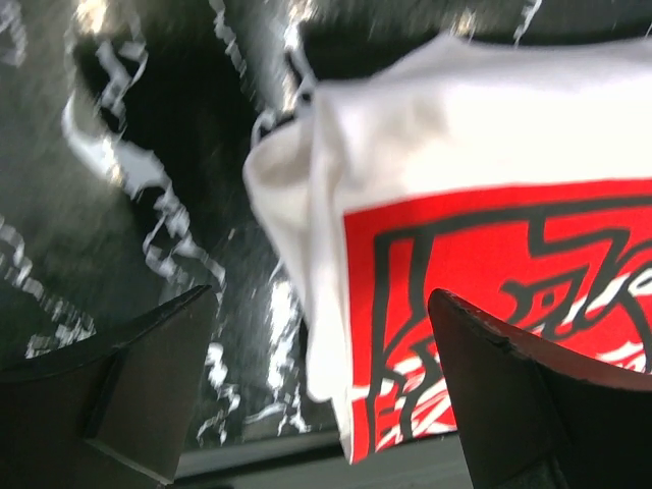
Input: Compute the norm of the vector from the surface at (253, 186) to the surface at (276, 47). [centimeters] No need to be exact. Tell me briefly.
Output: 5 cm
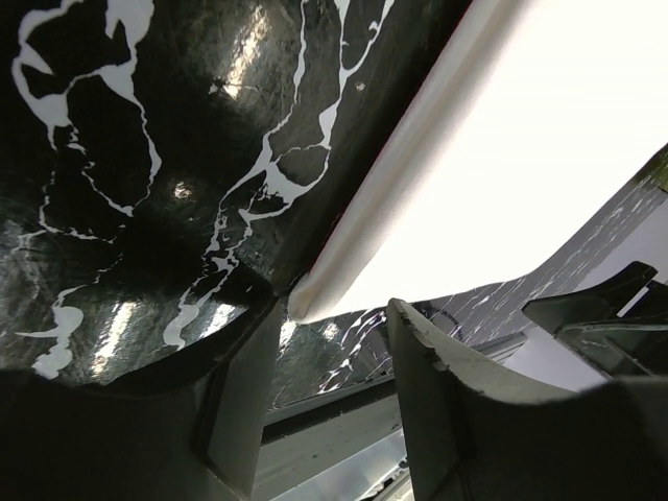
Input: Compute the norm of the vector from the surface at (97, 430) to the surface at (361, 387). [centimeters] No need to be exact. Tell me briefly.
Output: 29 cm
